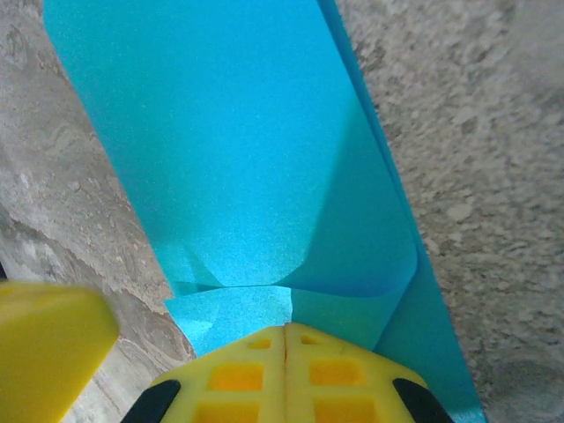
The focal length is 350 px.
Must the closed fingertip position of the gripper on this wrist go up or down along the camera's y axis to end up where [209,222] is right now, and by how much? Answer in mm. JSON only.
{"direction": "up", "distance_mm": 32}

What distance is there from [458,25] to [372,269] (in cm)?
4.4

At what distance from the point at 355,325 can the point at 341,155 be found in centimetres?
3.8

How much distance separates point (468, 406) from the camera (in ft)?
0.215

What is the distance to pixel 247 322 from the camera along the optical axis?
0.341 feet

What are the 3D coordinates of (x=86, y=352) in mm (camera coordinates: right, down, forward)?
(-50, 36, 86)

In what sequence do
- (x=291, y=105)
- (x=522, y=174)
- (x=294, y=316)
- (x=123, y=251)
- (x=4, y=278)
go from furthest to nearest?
(x=4, y=278) → (x=123, y=251) → (x=294, y=316) → (x=291, y=105) → (x=522, y=174)

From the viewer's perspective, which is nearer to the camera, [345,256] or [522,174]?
[522,174]

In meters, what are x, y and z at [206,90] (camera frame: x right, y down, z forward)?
(-0.018, -0.029, 0.083)

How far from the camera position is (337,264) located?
75 mm

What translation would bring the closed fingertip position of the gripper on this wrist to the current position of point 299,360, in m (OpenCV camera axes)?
(0.002, -0.005, -0.023)

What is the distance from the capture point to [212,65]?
7.9 centimetres

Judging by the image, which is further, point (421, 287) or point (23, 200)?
point (23, 200)

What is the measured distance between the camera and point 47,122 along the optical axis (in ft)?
0.519

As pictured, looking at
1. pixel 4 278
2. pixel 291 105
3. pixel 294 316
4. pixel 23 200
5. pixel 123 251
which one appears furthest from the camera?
pixel 4 278

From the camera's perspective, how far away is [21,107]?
6.84 inches

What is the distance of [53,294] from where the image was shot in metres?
0.090

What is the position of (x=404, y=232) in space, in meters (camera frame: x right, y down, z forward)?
(0.022, 0.004, 0.062)

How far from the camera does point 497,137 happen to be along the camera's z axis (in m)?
0.049

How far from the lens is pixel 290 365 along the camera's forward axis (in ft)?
0.226

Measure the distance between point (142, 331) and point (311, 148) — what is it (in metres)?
0.142

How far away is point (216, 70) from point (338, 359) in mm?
69

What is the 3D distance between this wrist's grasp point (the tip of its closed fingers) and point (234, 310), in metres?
0.021

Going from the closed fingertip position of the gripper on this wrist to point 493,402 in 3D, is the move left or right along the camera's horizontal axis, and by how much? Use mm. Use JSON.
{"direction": "right", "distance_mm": 38}

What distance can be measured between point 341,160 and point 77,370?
0.080 m

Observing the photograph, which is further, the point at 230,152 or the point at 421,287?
the point at 230,152

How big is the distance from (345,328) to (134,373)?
0.169 m
